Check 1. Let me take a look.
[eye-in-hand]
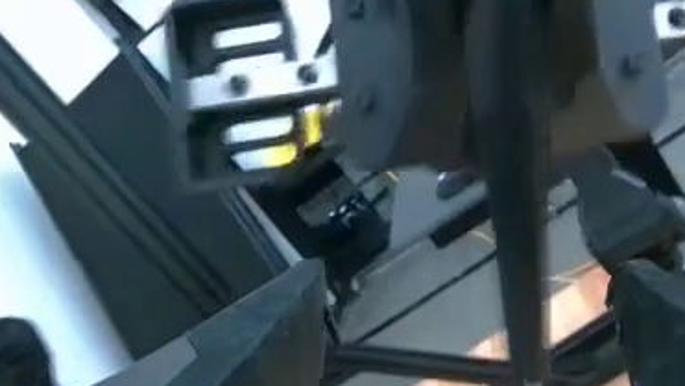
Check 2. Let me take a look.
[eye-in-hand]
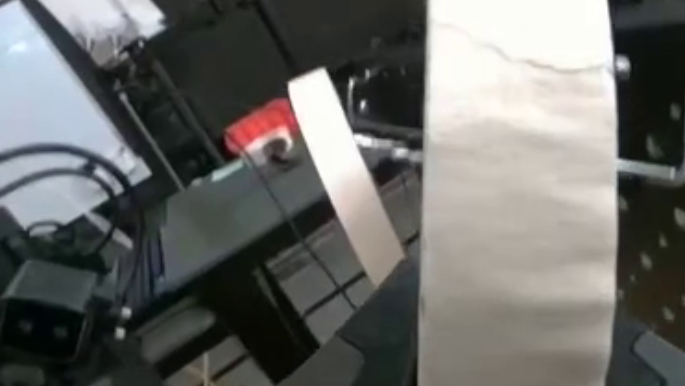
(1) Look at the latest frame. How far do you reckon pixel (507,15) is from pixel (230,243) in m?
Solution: 0.96
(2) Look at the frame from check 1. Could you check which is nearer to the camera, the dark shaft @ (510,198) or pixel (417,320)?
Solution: dark shaft @ (510,198)
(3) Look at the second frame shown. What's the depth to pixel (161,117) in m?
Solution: 2.99
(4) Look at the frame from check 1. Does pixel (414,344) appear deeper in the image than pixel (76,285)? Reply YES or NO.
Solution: NO.
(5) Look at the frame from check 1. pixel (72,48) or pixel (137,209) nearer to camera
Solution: pixel (137,209)
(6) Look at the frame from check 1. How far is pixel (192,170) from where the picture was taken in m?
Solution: 0.18
